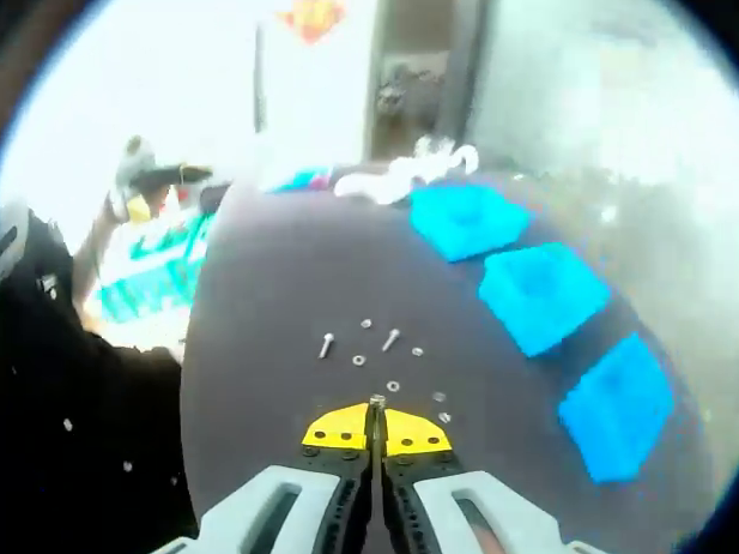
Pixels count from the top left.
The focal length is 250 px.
What's the range from the camera to the spot at [304, 112]?
Answer:
approximately 130.3 cm
what is distance of the spot at [387, 250] to the camera
Answer:
approximately 34.2 cm
Taking depth into account, what's the distance between the spot at [450, 92] and the spot at [183, 196]?
Answer:
approximately 163.6 cm
closest to cam between the spot at [183, 196] and the spot at [283, 422]?
Answer:
the spot at [283, 422]
Can you tell how far the spot at [450, 92] is from the camera?
Answer:
approximately 61.6 cm
Depth of the spot at [267, 133] from the viewer?
Answer:
approximately 134.3 cm
From this vantage point, how far off is the spot at [298, 277]?
Answer:
approximately 29.6 cm
The spot at [387, 250] to the spot at [283, 422], how far?
Answer:
approximately 24.7 cm
